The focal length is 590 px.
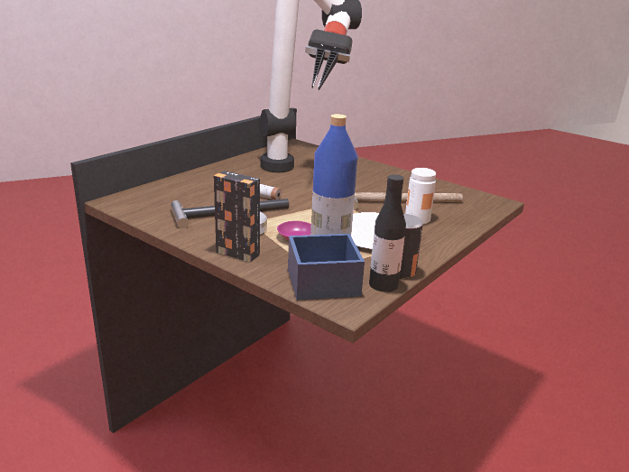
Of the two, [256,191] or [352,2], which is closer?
[256,191]

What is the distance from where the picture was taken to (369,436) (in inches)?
73.76

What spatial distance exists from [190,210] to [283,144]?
1.438 ft

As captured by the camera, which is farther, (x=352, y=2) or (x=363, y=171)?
(x=363, y=171)

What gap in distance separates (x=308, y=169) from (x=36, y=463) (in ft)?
3.853

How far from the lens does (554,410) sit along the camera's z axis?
2.022m

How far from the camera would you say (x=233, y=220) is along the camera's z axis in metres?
1.241

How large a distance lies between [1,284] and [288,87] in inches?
67.04

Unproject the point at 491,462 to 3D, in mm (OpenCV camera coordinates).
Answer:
(539, 691, 1798)

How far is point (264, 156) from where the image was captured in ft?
5.887

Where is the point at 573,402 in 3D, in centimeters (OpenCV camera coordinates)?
(90.6, 58.0, 206.4)

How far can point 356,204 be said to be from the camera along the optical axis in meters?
1.539

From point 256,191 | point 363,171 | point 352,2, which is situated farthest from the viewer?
point 363,171

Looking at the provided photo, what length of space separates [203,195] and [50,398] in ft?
3.108

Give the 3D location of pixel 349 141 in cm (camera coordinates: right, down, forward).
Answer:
(7.0, -18.8, 118.2)

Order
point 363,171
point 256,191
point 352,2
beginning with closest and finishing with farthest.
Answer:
point 256,191 → point 352,2 → point 363,171

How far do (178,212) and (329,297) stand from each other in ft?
1.571

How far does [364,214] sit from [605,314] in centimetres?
164.1

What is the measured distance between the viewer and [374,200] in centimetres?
158.8

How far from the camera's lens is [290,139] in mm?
2085

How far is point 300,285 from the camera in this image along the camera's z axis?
1.125 metres

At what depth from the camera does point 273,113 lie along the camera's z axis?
5.613 feet
